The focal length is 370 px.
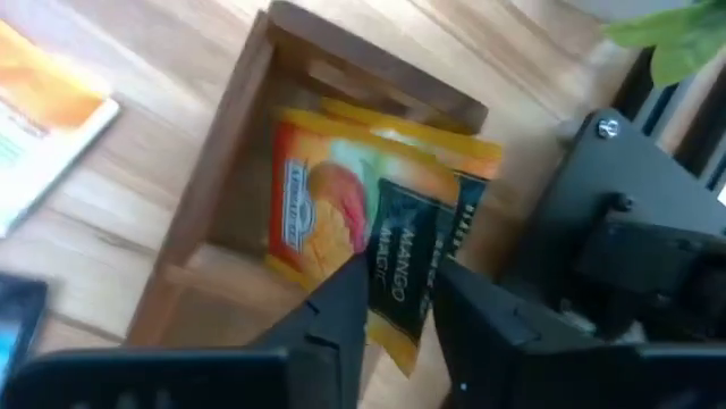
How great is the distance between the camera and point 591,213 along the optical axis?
0.571 ft

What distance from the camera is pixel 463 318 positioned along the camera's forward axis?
78mm

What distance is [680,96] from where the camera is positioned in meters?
0.18

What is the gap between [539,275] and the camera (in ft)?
0.56

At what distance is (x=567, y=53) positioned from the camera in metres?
0.19

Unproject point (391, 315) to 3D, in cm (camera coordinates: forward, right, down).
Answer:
(10.0, 0.6, 3.0)

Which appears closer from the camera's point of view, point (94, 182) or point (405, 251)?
point (405, 251)

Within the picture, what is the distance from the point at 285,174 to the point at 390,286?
0.05 meters

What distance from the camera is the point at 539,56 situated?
184mm

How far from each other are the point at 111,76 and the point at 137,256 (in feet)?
0.23

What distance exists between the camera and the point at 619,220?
164mm

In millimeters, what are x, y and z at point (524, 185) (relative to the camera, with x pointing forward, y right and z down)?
(190, 80, -10)

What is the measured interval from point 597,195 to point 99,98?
0.704ft

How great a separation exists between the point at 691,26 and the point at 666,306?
88 mm

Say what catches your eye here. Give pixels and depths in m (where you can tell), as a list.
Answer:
- white-and-orange sachet (47, 125): 0.135 m
- orange-yellow sachet (329, 205): 0.113 m
- brown wooden tray (216, 170)

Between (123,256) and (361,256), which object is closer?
(361,256)

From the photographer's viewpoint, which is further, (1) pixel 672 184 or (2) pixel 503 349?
(1) pixel 672 184

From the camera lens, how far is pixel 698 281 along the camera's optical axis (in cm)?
12.2
